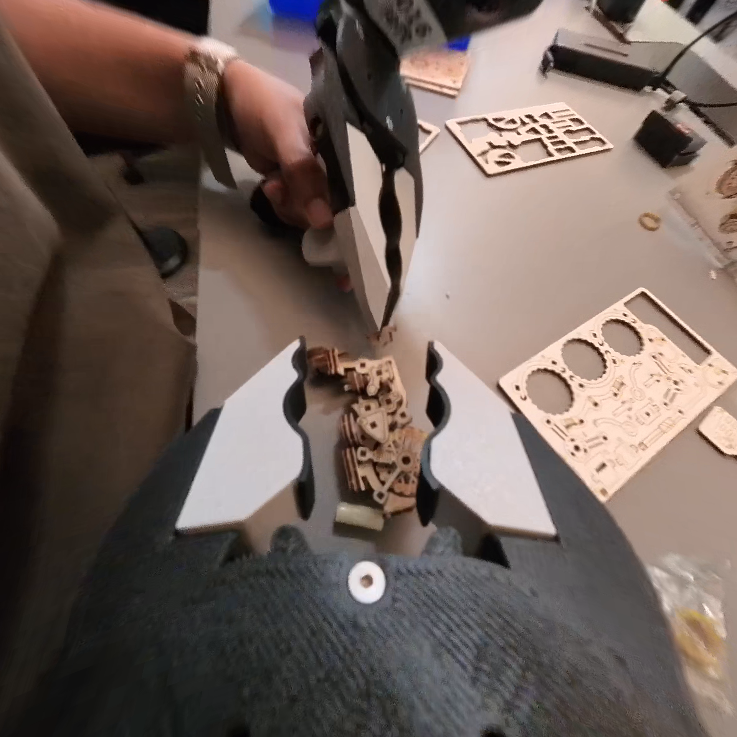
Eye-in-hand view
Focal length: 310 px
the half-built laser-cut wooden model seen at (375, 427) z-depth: 16.5 centimetres
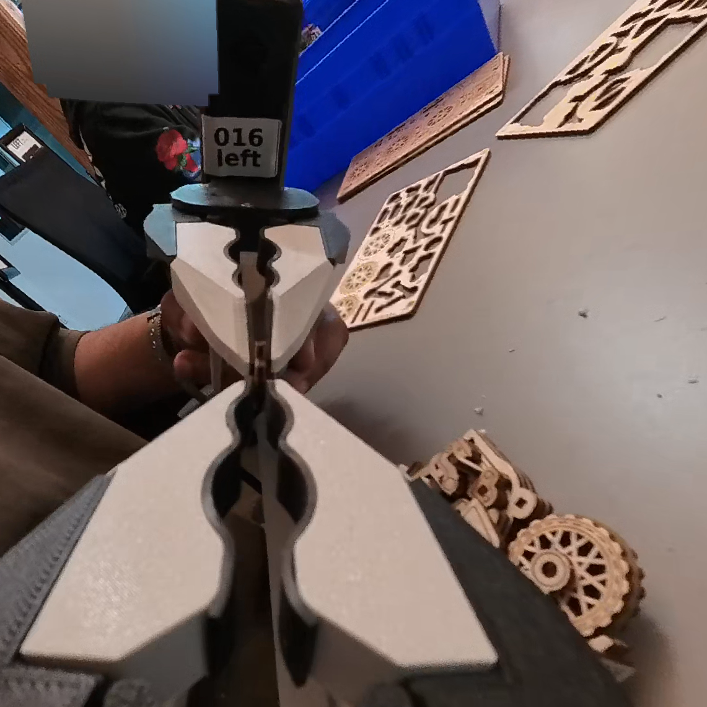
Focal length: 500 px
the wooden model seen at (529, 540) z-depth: 15.5 centimetres
